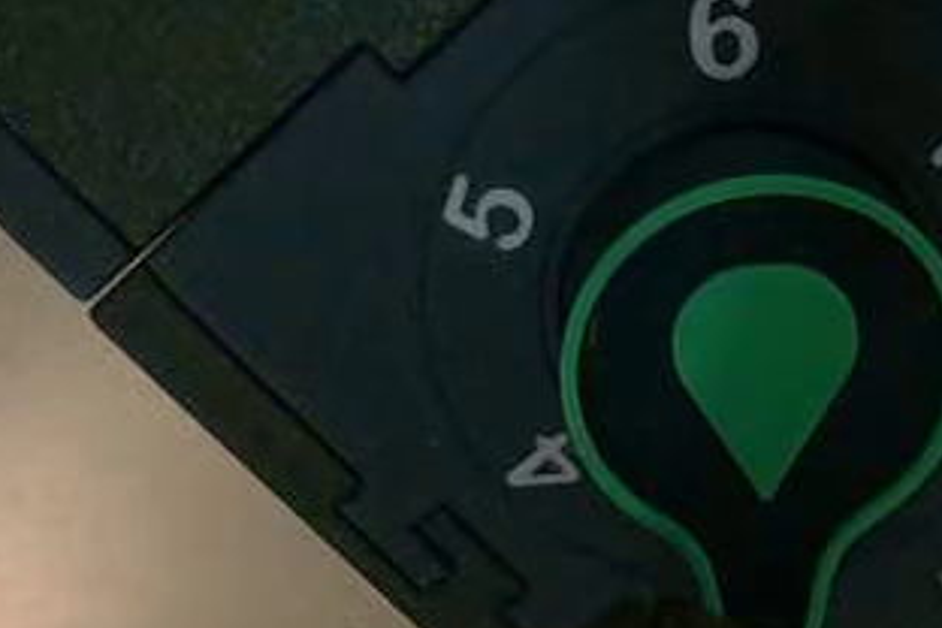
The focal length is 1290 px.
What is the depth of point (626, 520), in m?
0.161
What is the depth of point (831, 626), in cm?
16.6
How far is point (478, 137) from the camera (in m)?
0.141
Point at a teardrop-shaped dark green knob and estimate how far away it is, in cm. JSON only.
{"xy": [771, 378], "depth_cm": 12.9}
